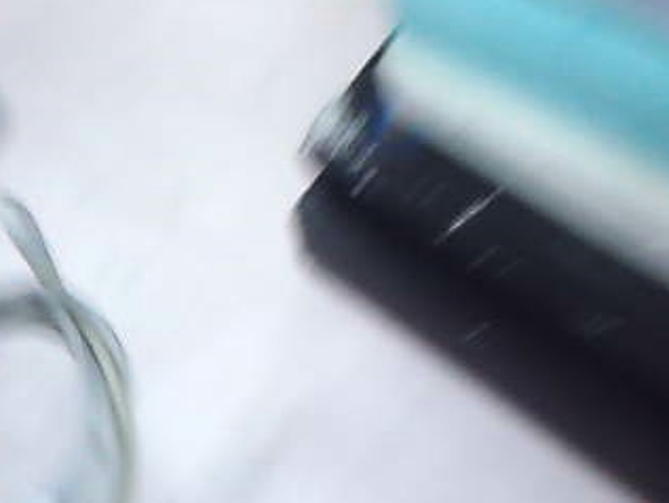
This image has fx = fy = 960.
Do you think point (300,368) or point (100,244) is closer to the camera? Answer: Point (300,368)
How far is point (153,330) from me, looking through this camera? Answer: About 31.5 cm
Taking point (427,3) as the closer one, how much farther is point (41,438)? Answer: About 7.1 cm
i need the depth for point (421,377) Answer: About 28.3 cm
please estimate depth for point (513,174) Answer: About 24.8 cm
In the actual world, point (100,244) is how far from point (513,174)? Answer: About 15.8 cm
